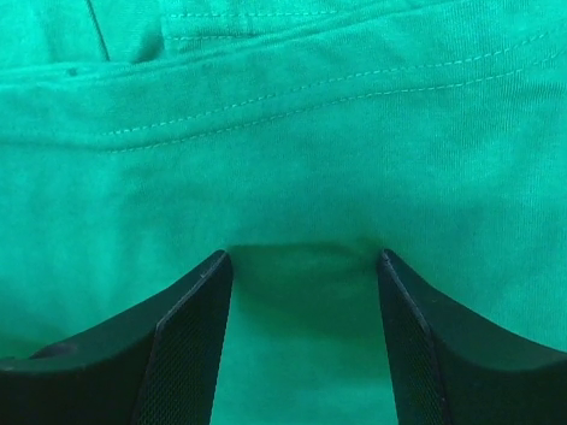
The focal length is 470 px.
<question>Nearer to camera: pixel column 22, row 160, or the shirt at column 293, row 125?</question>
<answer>The shirt at column 293, row 125 is nearer.</answer>
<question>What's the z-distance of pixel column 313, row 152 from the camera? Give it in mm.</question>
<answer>About 141 millimetres.</answer>
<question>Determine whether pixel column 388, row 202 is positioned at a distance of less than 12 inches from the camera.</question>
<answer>yes</answer>
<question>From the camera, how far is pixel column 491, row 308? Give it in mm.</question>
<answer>It's 137 millimetres away.</answer>
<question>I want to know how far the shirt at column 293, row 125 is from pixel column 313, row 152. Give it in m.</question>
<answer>They're about 0.010 metres apart.</answer>
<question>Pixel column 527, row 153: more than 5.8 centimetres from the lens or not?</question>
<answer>yes</answer>
